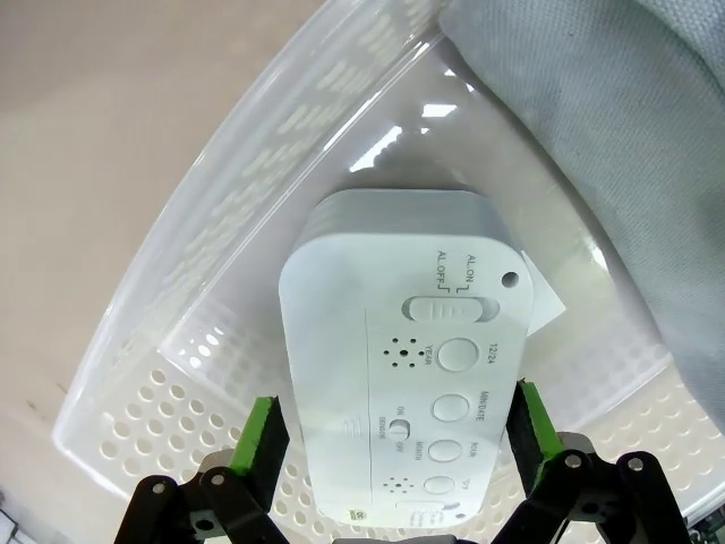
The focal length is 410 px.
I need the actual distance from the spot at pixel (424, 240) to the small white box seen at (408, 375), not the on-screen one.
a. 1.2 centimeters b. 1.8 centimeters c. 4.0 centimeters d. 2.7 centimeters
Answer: c
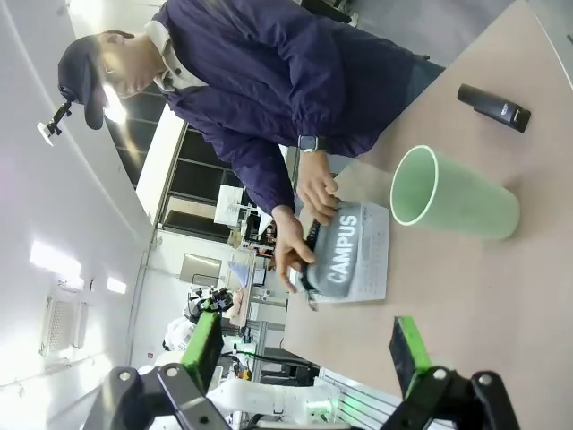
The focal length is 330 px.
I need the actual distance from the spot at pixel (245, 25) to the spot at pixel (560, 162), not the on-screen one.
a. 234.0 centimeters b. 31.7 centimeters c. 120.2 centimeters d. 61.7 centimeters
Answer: d
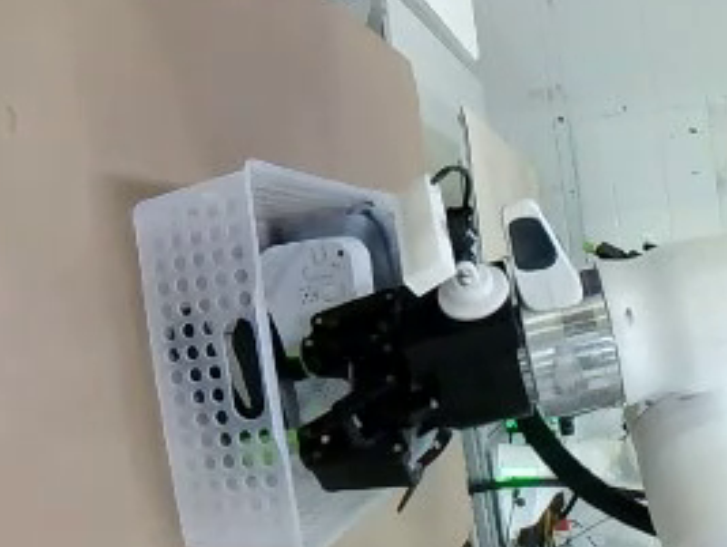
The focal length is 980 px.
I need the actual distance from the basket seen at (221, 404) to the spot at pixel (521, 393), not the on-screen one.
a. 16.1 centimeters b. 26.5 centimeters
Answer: a
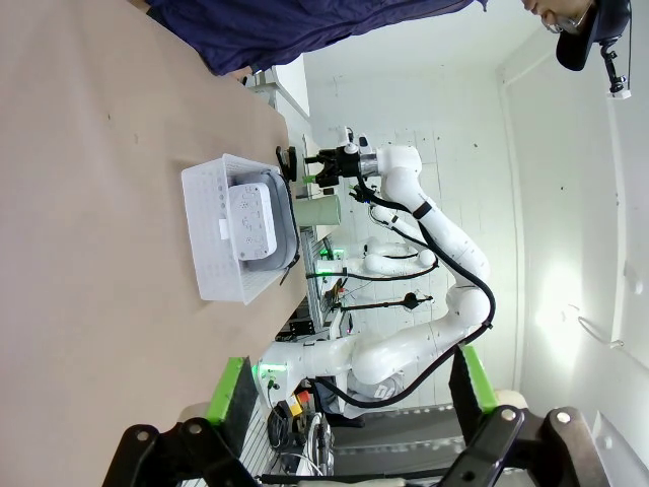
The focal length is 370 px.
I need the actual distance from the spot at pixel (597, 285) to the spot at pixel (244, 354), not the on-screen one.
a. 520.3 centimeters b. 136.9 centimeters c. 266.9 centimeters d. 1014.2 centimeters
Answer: c
